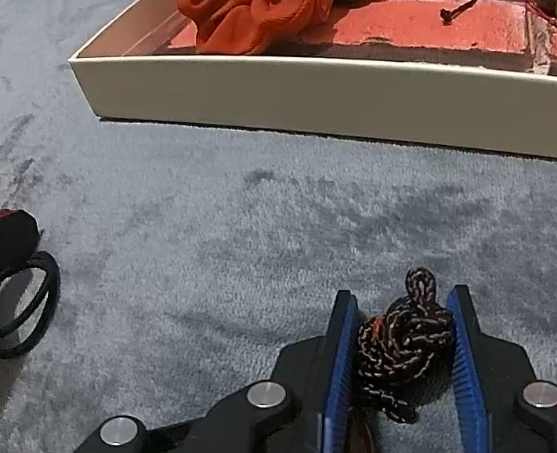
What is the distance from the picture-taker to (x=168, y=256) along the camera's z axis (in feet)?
0.53

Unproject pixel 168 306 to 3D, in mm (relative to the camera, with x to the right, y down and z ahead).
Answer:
(-35, 25, 149)

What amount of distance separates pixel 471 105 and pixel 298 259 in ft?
0.24

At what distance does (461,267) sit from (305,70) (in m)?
0.08

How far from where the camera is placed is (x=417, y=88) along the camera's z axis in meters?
0.15

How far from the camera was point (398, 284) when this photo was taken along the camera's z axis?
133 mm

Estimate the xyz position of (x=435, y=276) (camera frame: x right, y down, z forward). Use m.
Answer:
(0.044, 0.014, 0.131)

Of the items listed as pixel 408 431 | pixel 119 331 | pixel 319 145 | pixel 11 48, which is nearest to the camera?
pixel 408 431

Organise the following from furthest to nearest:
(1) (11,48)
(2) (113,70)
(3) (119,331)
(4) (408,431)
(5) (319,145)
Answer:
1. (1) (11,48)
2. (2) (113,70)
3. (5) (319,145)
4. (3) (119,331)
5. (4) (408,431)

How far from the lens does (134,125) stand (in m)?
0.22

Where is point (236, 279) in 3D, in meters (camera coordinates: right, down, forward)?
(-0.013, 0.016, 0.149)

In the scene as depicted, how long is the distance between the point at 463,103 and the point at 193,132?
0.11 m

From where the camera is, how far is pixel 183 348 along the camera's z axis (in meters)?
0.14

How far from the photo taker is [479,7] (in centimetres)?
22.3

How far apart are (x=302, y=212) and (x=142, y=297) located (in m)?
0.06

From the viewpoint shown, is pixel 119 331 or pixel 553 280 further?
pixel 119 331

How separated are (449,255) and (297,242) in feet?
0.15

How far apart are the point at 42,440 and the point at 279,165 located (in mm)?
127

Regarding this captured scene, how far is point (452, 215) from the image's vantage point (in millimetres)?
143

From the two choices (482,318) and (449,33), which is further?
(449,33)

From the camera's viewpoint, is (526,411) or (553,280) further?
(553,280)

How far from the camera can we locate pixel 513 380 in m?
0.08

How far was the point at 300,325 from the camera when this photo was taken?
0.437 ft
